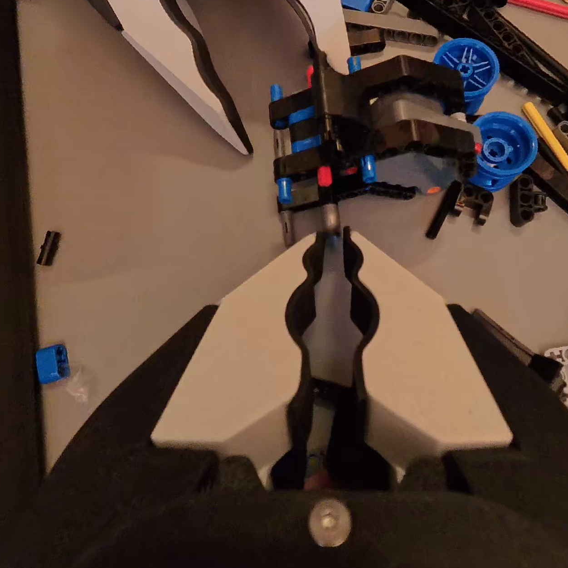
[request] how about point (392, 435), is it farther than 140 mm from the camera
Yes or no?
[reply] no
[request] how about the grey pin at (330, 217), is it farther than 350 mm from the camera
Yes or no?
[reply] no
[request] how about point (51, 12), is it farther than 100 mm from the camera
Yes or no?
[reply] yes
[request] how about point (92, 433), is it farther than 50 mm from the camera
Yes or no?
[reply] yes
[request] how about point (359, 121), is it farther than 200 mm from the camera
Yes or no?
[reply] no
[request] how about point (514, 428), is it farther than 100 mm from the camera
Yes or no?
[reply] no
